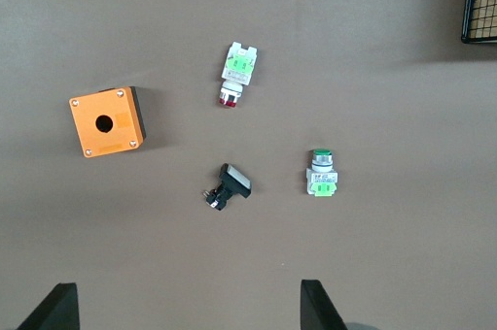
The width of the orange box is 8.0 centimeters.
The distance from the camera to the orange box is 46.5 centimeters.
